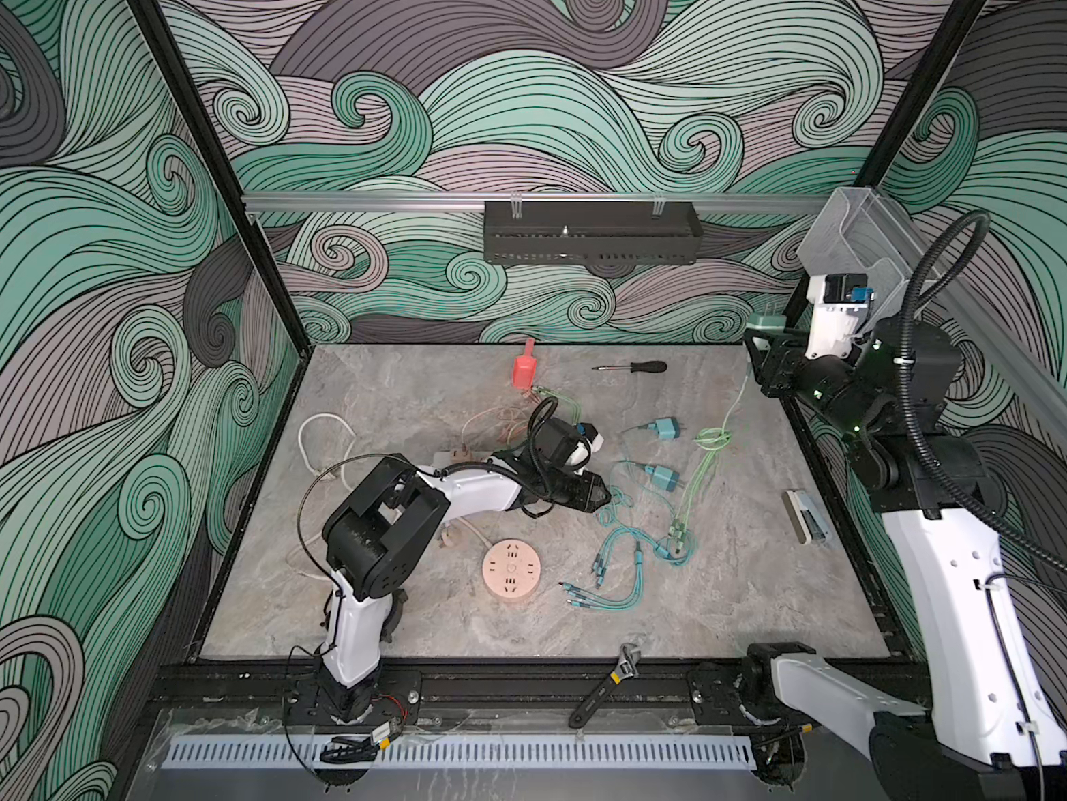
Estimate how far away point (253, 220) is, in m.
0.995
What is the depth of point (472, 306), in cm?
118.0
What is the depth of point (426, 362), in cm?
120.4
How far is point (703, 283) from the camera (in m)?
1.142
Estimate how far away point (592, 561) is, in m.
0.892
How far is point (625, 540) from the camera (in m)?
0.918
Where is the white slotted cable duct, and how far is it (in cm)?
(720, 751), 71.3 cm
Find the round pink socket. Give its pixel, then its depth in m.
(512, 570), 0.855 m
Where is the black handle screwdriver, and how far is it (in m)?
(636, 366), 1.182 m
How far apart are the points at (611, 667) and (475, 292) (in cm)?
80.5
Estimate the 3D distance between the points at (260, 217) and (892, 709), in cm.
122.1
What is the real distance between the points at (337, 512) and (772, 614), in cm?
73.4
